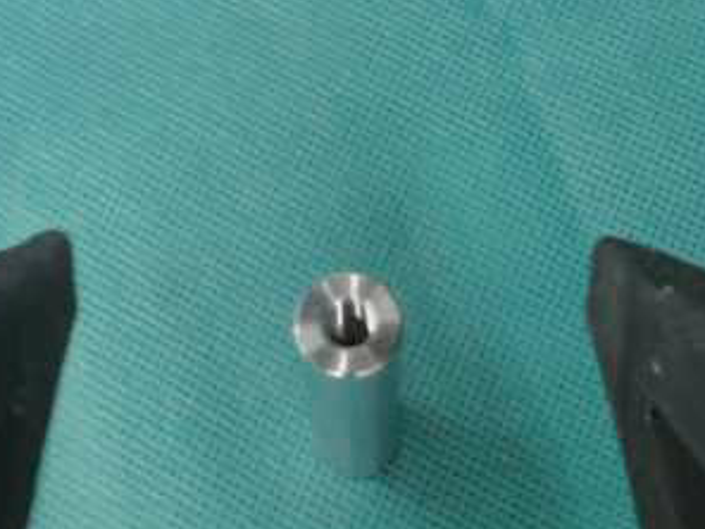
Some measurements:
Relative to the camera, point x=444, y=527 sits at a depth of 0.206 metres.
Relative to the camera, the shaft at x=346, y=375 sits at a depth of 0.169 metres.
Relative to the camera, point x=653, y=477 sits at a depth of 0.144 metres.
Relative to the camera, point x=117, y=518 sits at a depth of 0.207 metres.
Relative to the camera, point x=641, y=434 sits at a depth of 0.146 metres.
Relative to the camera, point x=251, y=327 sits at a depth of 0.217 metres.
